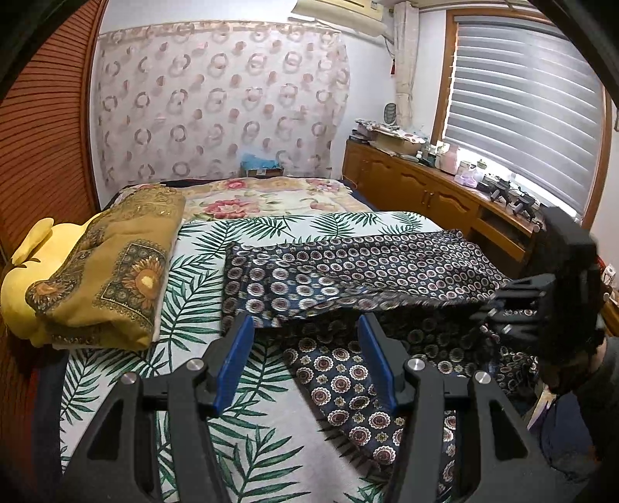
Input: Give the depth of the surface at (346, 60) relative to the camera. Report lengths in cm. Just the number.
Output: 165.3
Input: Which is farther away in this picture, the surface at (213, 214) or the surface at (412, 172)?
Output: surface at (412, 172)
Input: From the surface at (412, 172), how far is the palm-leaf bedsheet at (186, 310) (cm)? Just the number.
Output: 172.8
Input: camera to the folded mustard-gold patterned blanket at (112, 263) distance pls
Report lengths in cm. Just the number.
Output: 19.3
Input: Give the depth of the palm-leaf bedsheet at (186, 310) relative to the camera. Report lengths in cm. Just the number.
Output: 23.6
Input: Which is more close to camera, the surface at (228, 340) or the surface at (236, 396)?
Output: surface at (228, 340)
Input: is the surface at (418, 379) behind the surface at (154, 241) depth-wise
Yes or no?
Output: No.
